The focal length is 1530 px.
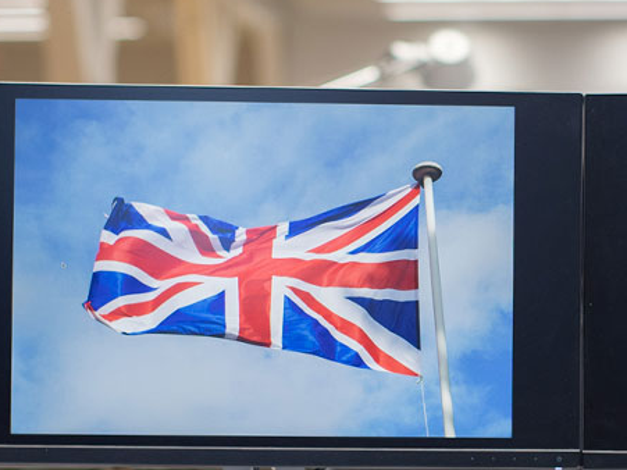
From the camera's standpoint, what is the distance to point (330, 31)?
15173mm

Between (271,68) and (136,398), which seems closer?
(136,398)

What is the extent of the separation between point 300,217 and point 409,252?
3.9 inches

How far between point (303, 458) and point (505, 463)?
17 centimetres

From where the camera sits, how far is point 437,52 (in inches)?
85.8

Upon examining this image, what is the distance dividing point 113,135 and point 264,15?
1243 cm

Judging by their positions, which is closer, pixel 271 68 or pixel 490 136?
pixel 490 136

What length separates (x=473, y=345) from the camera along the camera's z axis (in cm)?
128

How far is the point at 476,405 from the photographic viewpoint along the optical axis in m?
1.28

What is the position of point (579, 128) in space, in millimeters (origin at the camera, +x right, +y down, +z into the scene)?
(223, -91, 1281)

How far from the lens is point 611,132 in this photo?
4.18 ft

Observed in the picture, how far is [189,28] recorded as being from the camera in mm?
11114

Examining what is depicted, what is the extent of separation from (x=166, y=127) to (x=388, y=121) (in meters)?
0.19

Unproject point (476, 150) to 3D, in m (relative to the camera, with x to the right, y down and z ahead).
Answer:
(0.14, -0.07, 1.29)

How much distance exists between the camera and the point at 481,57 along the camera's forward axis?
567 inches

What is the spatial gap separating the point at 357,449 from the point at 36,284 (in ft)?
1.01

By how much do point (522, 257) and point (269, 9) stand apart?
12765mm

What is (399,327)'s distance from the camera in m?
1.29

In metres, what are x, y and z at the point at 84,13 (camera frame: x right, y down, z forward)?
(-1.00, -0.98, 7.06)

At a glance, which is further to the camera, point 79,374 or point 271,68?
point 271,68

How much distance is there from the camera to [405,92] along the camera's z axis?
130 cm
